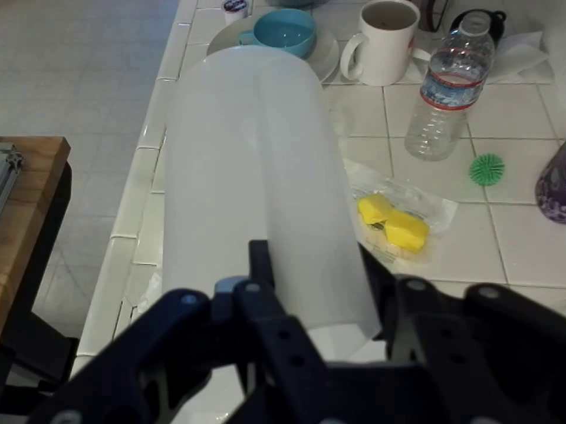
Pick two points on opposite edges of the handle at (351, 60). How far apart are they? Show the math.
True size ≈ 6.8 cm
Endpoints: (348, 79), (357, 33)
Size in pixels = √((357 − 348)² + (79 − 33)²) = 47 px
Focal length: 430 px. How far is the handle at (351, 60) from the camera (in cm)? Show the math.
Distance = focal length × true size ÷ size in pixels = 430 × 6.8 ÷ 47 = 62.2 cm
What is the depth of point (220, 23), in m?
0.802
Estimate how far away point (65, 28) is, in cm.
262.1
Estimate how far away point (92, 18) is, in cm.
264.6
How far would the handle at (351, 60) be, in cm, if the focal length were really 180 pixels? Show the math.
Distance = focal length × true size ÷ size in pixels = 180 × 6.8 ÷ 47 = 26.0 cm
